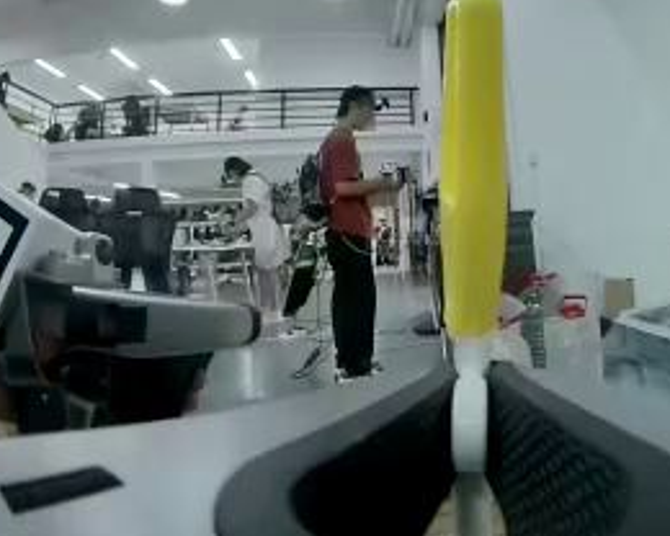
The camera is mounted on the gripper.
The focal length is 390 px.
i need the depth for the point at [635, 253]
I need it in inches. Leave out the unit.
54.5
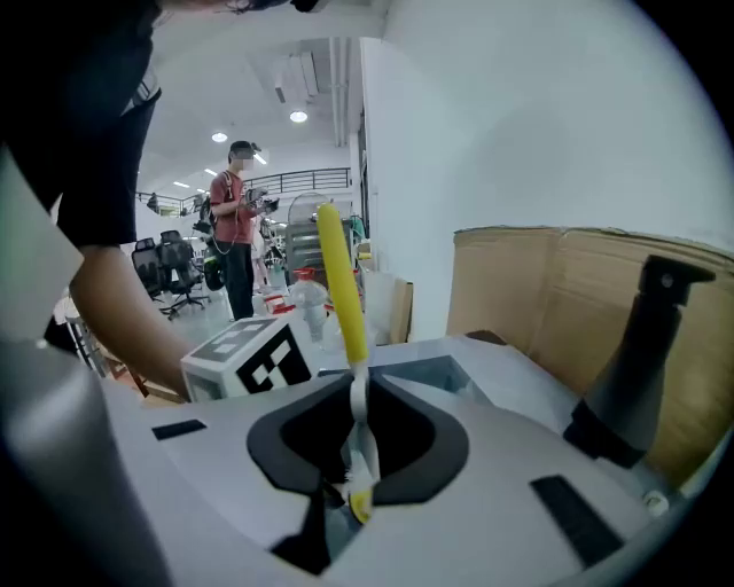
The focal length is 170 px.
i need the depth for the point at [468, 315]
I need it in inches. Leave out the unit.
16.1
